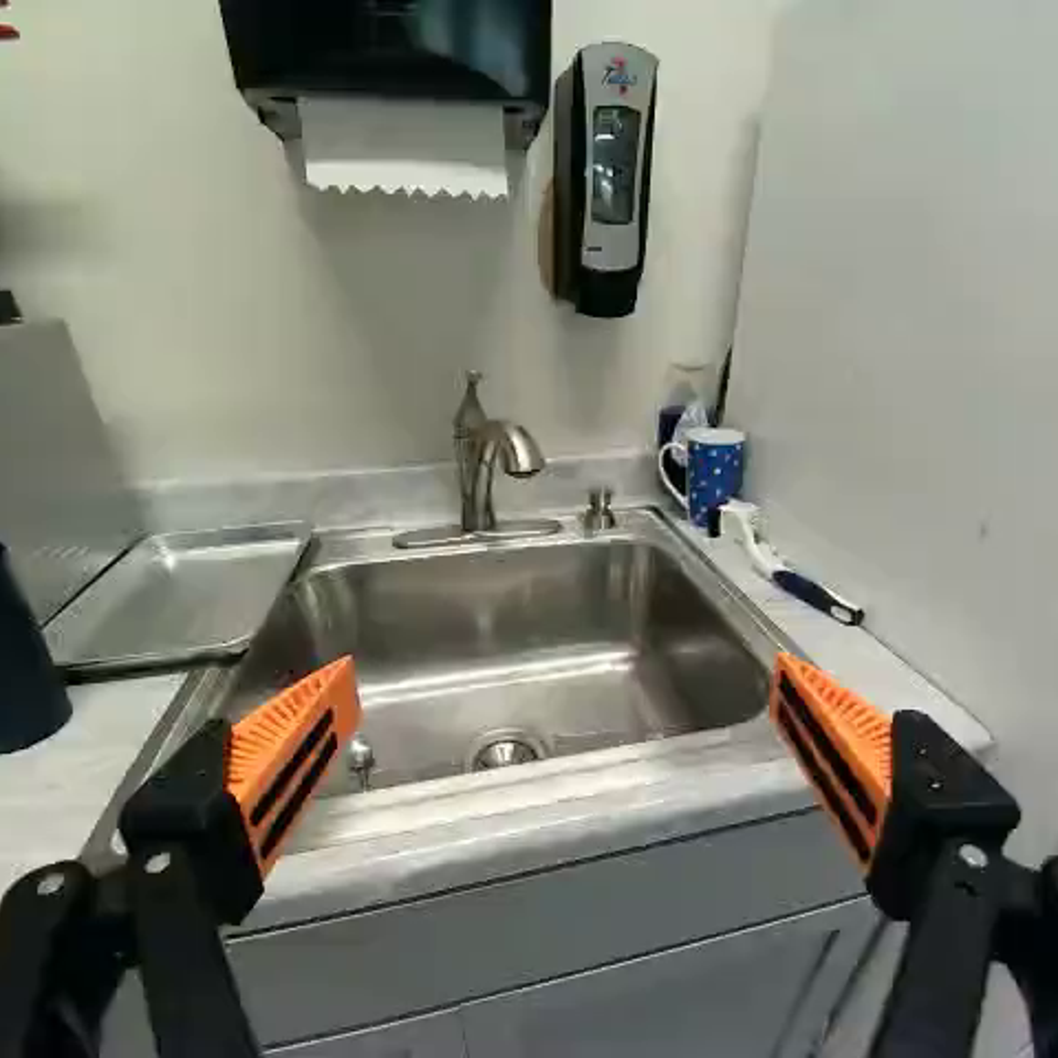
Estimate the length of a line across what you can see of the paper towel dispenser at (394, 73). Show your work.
True size ≈ 27.6 cm
Edge pixels: (234, 73), (547, 73)
Size in pixels = 547 − 234 = 313 px
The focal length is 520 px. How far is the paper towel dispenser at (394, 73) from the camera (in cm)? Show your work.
Depth = focal length × true size / size in pixels = 520 × 27.6 / 313 = 45.9 cm
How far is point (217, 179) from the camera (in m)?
0.619
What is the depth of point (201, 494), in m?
0.751
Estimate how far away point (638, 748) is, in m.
0.434
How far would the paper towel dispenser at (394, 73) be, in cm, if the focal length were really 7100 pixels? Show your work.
Depth = focal length × true size / size in pixels = 7100 × 27.6 / 313 = 626.1 cm
